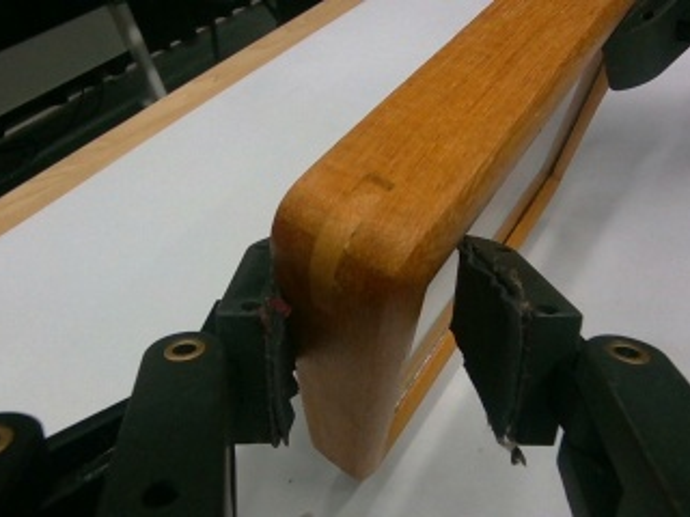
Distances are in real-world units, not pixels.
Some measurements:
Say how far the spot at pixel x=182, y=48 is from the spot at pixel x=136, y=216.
They're about 209.9 centimeters apart.
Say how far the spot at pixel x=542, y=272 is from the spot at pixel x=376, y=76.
They're about 22.7 centimeters apart.
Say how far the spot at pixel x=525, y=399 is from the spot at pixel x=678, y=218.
They're about 20.7 centimeters apart.
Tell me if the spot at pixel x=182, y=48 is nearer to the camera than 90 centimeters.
no
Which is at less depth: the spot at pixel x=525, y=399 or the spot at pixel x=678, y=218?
I'd say the spot at pixel x=525, y=399.
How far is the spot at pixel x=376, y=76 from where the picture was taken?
I'd estimate 37.2 centimeters.
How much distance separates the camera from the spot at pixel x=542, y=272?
Maybe 21.6 centimeters.
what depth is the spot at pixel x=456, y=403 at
I'd estimate 17.9 centimeters.
